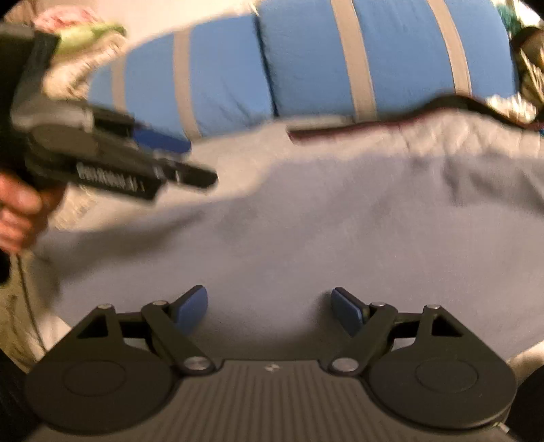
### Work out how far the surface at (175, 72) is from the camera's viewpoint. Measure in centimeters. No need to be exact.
Roughly 50 centimeters.

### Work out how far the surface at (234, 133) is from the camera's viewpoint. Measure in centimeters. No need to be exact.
Roughly 55 centimeters.

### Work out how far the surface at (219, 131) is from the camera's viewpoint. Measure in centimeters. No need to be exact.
Roughly 56 centimeters.

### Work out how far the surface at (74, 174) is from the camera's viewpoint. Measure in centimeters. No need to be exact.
Roughly 10 centimeters.

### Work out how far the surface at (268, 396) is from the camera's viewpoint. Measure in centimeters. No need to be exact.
Roughly 5 centimeters.

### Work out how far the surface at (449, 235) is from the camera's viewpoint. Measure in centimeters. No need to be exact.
Roughly 16 centimeters.

